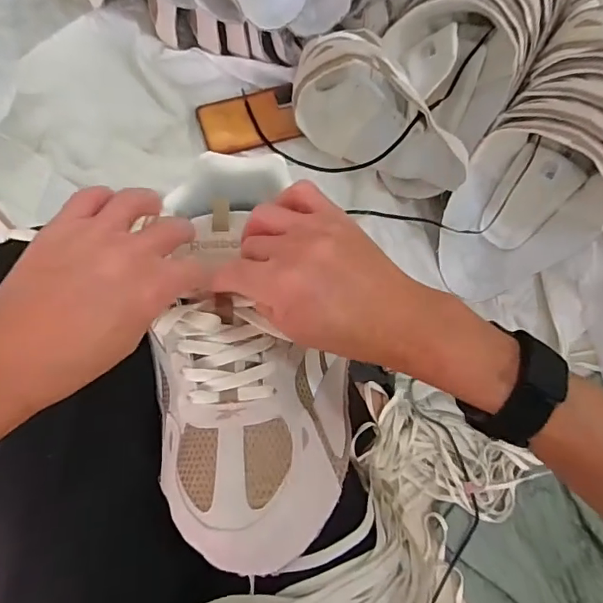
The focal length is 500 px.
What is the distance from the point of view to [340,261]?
251 mm

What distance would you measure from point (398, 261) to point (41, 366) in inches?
23.42

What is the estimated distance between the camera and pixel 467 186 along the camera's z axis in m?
0.694

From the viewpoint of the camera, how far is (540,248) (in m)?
0.697

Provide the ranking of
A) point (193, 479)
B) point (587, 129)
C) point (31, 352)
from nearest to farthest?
point (31, 352) → point (193, 479) → point (587, 129)

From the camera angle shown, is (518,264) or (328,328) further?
(518,264)

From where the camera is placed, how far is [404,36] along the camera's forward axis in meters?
0.741

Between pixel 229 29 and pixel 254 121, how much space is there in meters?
0.123

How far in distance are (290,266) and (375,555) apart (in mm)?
215

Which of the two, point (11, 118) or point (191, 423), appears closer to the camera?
point (191, 423)

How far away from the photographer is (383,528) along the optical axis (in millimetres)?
360

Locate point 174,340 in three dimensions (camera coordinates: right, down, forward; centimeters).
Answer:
(-7.9, 2.5, 30.7)

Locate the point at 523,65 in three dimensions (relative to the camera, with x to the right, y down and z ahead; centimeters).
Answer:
(27.9, -29.7, 63.6)

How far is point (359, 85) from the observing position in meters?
0.703

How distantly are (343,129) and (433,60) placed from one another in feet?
0.480

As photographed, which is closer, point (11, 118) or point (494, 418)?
point (494, 418)

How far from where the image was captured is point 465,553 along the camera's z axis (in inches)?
28.47

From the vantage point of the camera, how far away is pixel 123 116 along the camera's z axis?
66.3 centimetres

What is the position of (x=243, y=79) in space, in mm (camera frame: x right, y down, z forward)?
(-82, -312, 702)

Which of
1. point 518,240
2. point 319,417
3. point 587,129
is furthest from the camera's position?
point 518,240

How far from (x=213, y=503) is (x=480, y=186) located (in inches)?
23.23

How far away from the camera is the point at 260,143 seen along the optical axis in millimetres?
712

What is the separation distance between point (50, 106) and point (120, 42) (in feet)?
0.411
